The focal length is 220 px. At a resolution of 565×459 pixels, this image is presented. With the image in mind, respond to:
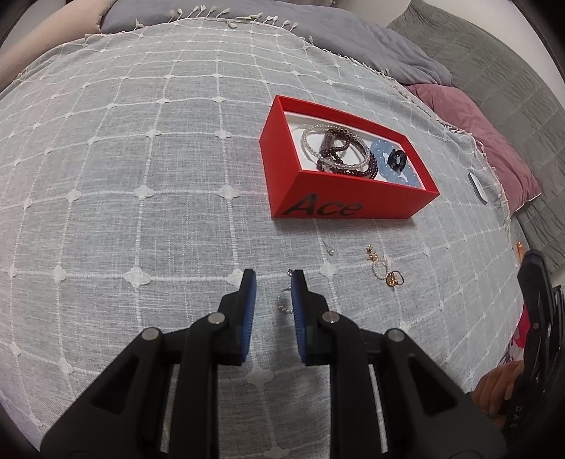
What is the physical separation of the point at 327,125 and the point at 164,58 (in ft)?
1.038

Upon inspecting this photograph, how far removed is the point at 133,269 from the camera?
124 millimetres

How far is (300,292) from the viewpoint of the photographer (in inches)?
3.80

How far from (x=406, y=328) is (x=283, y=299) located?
130 millimetres

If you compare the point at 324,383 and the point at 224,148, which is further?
the point at 224,148

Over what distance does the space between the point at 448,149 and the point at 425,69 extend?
573 mm

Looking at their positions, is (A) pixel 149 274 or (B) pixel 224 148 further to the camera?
(B) pixel 224 148

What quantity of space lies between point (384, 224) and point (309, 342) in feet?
0.595

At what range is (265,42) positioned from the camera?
0.407 m

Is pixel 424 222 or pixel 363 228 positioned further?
pixel 424 222

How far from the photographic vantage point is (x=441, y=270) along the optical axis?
20.8cm

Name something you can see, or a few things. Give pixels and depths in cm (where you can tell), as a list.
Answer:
- red box (303, 198): 15.4 cm
- pink pillow (477, 127)
- black ring (397, 159)
- small silver hoop earring (284, 300)
- tiny stud (329, 248): 17.8 cm

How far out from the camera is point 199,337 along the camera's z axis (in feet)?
0.221

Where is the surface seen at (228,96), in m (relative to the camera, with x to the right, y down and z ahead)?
(-0.057, -0.159, 0.237)

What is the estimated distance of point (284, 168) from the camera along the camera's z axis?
0.490ft

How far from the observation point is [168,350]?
6.3cm

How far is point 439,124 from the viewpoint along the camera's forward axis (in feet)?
1.536

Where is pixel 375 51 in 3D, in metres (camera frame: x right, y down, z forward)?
(0.438, -0.734, 0.637)
